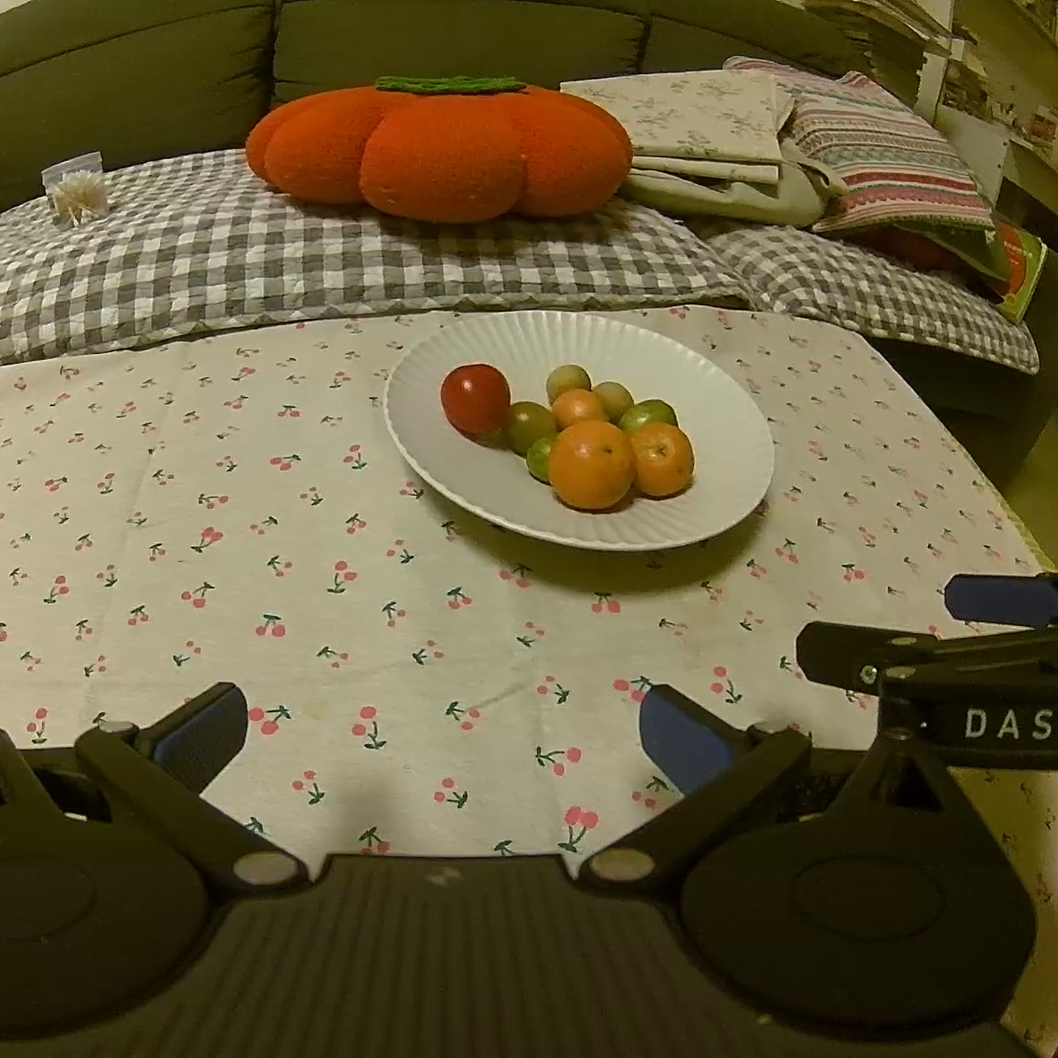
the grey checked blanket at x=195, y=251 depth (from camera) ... 42.0 cm.
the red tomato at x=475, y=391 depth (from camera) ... 30.4 cm.
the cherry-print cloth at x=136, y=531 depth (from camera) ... 29.7 cm.
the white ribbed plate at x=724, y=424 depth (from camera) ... 31.7 cm.
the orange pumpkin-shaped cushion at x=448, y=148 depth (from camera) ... 38.7 cm.
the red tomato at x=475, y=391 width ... 3.6 cm.
